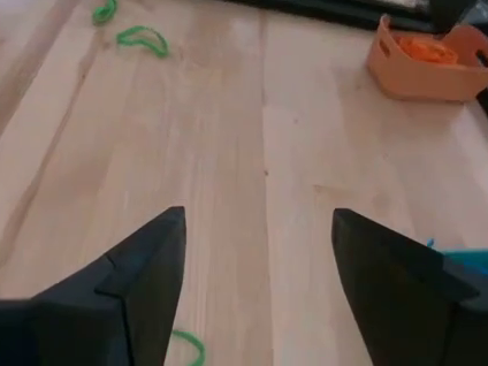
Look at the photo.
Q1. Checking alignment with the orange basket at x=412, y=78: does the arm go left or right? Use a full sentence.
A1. To bring the tool in line with the orange basket at x=412, y=78, nudge it right.

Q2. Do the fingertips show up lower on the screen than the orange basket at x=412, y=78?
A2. Yes.

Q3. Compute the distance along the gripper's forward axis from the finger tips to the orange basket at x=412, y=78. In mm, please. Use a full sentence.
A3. Looking down the gripper's axis, the fingertips are behind the orange basket at x=412, y=78 by 344 millimetres.

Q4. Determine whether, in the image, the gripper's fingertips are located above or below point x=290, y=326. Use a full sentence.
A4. In the image, the gripper's fingertips are above point x=290, y=326.

